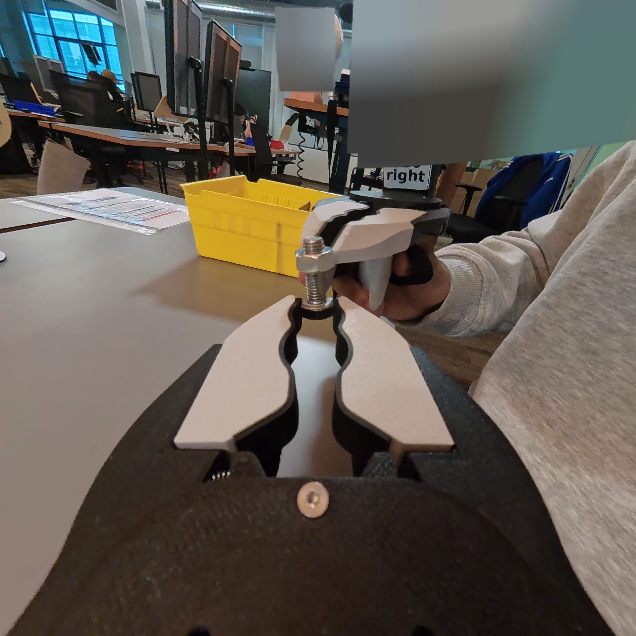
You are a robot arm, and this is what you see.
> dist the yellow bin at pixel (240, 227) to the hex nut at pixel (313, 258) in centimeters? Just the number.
30.8
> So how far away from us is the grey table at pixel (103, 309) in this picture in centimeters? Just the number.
28.2
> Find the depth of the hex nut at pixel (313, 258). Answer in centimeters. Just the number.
11.1
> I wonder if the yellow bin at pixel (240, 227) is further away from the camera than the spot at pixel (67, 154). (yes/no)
no
